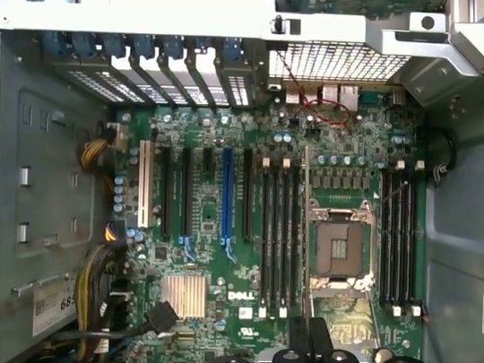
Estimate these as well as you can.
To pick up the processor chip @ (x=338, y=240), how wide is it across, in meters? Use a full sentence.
Edge to edge, the processor chip @ (x=338, y=240) spans 0.047 meters.
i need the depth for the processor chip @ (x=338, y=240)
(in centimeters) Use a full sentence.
The distance from the camera to the processor chip @ (x=338, y=240) is 36.7 centimeters.
